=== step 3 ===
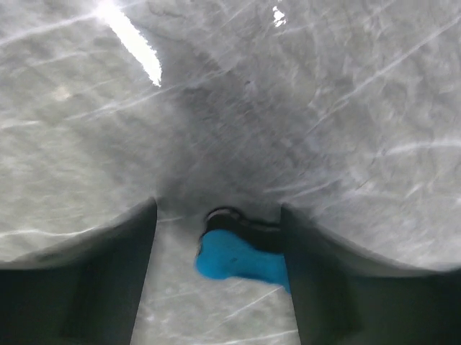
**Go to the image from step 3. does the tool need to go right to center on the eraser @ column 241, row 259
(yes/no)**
Yes

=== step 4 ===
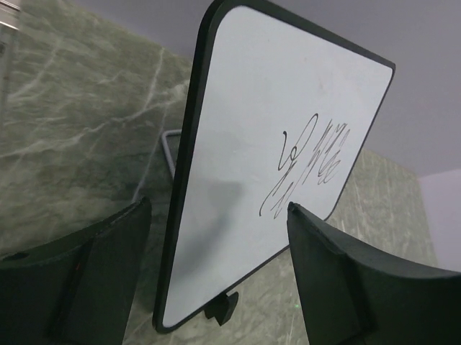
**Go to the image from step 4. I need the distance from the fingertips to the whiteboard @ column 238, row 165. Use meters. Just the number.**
0.033

